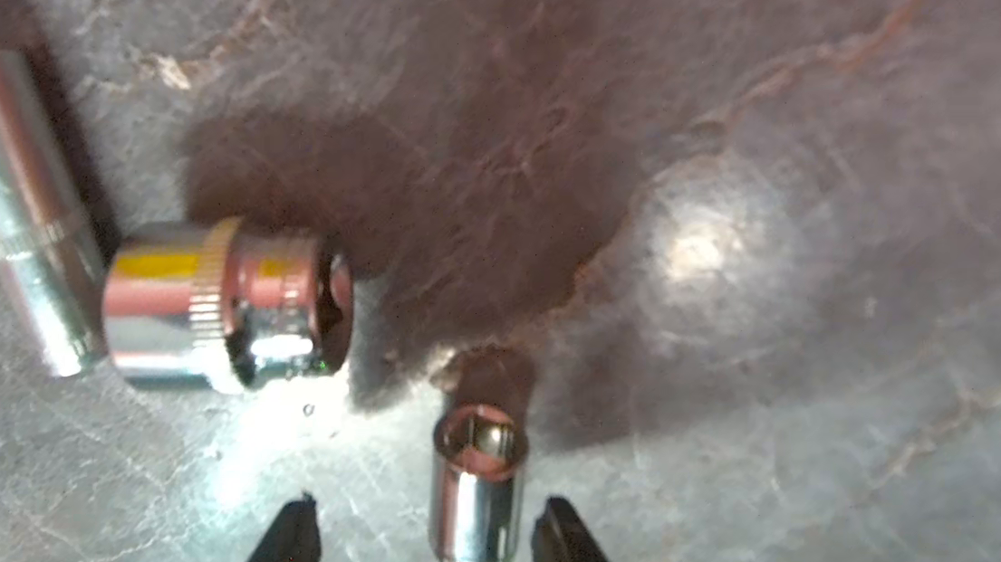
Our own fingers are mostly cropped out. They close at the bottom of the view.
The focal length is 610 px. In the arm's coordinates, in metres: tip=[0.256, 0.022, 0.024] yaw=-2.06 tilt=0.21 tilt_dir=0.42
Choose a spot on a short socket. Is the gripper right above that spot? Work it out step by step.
Short socket: pixel (226, 302)
Spot straight below the gripper: (425, 518)
Gap right in the image ≈ -0.026 m
Gap up in the image ≈ 0.040 m
Image right, in the arm's axes = (cos(yaw), sin(yaw)) = (cos(-2.06), sin(-2.06)) = (-0.470, -0.883)
Image up, in the arm's axes = (-sin(yaw), cos(yaw)) = (0.883, -0.470)
Move = gap right × image right + gap up × image up = -0.026 × (-0.470, -0.883) + 0.040 × (0.883, -0.470) = (0.048, 0.004) m
Target = tip + move = (0.256, 0.022) + (0.048, 0.004) = (0.304, 0.026) m
Length of the move = √(0.048² + 0.004²) = 0.048 m
Lined up (within 0.02 m)? 0.048 ≥ 0.02, so no
